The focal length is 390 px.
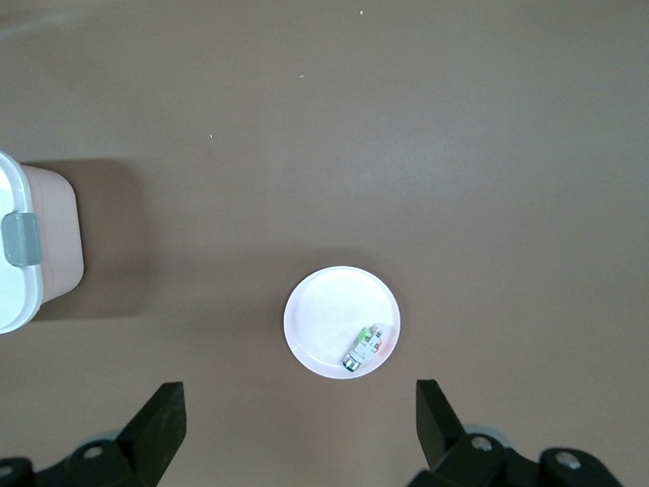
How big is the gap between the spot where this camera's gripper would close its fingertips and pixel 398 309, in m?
0.474

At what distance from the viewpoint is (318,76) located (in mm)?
591

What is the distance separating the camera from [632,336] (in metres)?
0.625

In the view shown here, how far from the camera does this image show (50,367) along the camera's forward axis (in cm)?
65.8

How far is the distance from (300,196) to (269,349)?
0.255m

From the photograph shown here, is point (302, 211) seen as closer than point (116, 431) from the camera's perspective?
Yes

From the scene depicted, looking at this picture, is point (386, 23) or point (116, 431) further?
point (116, 431)

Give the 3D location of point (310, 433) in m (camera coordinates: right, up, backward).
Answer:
(-0.027, -0.319, -0.660)

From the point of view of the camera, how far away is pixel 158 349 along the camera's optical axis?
649 mm

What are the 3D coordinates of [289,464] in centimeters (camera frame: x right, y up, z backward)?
(-6.4, -37.5, -66.8)

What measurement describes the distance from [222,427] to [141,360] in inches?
6.98

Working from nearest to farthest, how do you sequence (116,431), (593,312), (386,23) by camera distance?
1. (386,23)
2. (593,312)
3. (116,431)

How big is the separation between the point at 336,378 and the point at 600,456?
0.462m

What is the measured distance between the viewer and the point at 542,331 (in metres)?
0.628

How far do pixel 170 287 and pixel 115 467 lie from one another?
575 mm

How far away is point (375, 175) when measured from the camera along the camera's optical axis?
606 millimetres

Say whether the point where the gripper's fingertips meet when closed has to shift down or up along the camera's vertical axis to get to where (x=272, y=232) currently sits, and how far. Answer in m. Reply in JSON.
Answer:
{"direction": "up", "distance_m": 0.079}

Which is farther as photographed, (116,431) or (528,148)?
(116,431)

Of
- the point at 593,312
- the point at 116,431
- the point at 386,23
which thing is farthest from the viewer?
the point at 116,431

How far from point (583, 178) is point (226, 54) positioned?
577mm

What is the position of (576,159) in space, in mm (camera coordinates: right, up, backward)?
(382, 131, -595)

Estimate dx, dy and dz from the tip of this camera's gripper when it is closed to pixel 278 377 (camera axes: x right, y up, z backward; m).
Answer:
(-0.070, -0.160, -0.486)

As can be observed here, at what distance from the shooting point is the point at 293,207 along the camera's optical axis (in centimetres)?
61.5

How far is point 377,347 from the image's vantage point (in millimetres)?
622

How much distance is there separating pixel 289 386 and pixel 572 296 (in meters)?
0.479

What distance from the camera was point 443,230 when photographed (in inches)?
24.16

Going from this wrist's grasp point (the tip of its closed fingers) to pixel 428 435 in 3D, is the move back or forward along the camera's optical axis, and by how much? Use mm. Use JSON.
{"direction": "back", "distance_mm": 31}
